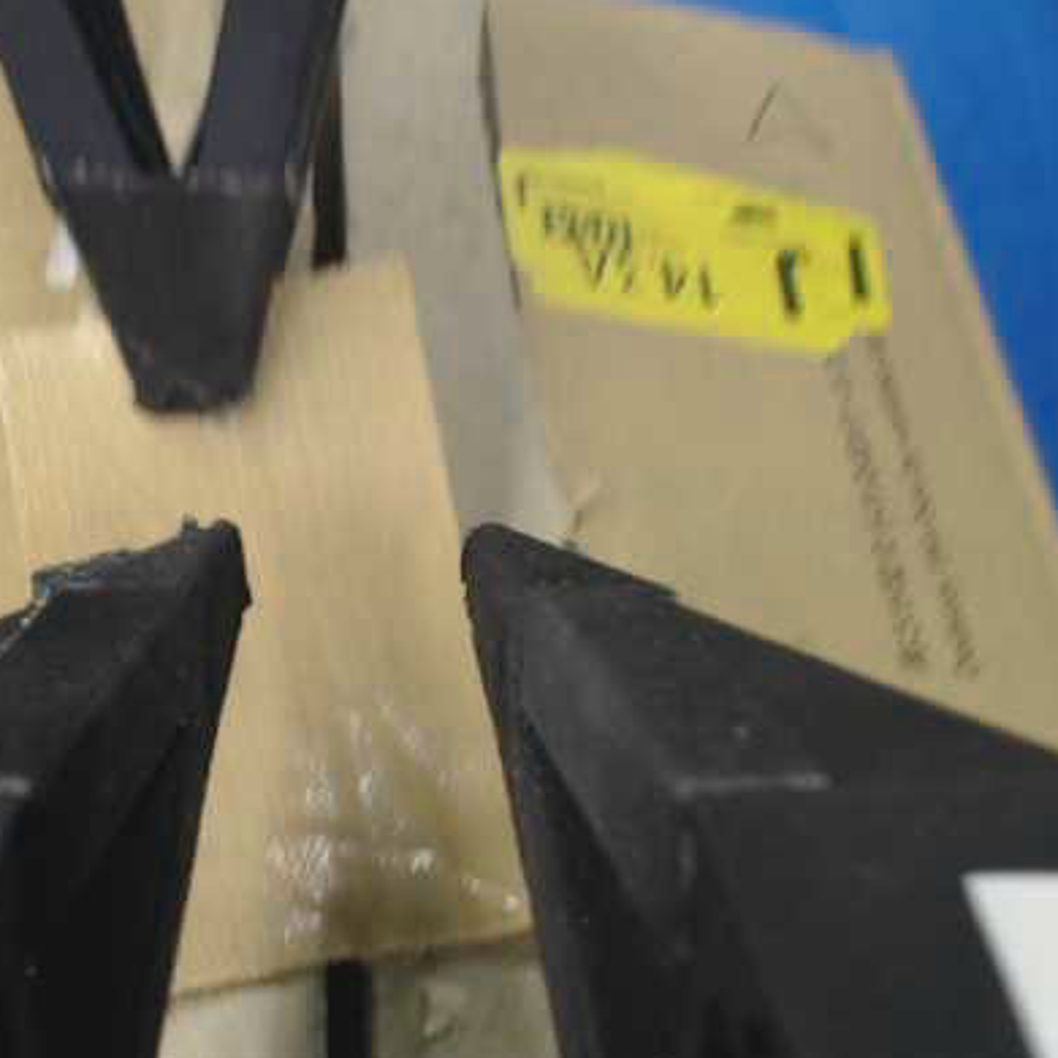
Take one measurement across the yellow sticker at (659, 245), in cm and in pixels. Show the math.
Physical size ~ 6.0 cm
Edges: (505, 213), (887, 293)
Apparent size = sqrt((887 - 505)**2 + (293 - 213)**2) = 390 px
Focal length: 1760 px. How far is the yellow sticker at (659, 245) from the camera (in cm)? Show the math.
Distance from the camera = focal length * physical size / apparent size = 1760 * 6.0 / 390 = 27.1 cm
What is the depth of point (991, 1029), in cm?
7.9
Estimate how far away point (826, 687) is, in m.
0.113
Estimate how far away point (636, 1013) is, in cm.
10.8
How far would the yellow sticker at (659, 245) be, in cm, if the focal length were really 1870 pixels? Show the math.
Distance from the camera = focal length * physical size / apparent size = 1870 * 6.0 / 390 = 28.8 cm
